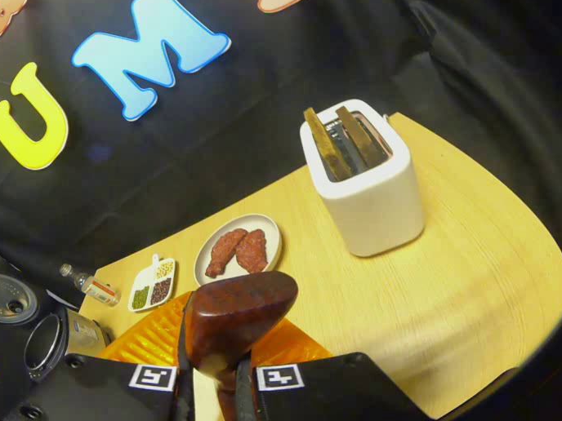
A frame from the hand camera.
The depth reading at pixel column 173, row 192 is 723 millimetres.
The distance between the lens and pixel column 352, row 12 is 525 millimetres.
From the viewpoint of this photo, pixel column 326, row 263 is 416 millimetres away.
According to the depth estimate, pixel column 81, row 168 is 605 millimetres from the camera.
